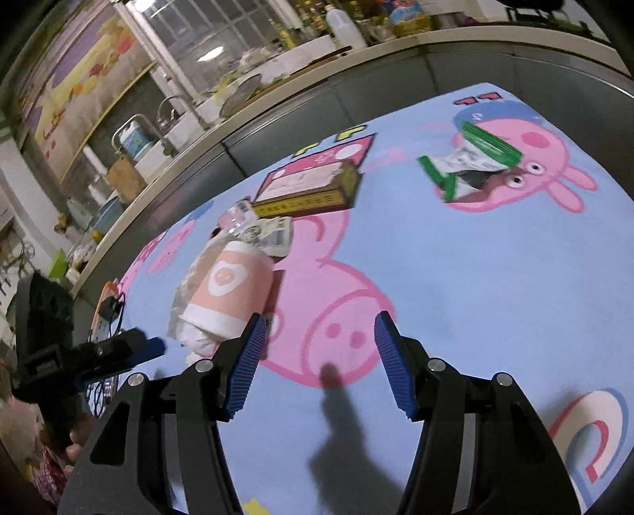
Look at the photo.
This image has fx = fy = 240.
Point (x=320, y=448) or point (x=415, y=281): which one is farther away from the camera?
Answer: Point (x=415, y=281)
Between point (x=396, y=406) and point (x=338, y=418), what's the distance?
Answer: 3.6 centimeters
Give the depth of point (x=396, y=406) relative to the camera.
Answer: 11.2 centimeters
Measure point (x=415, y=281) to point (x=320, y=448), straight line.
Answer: 12.4 centimeters
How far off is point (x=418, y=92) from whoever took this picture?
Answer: 66.2 centimeters
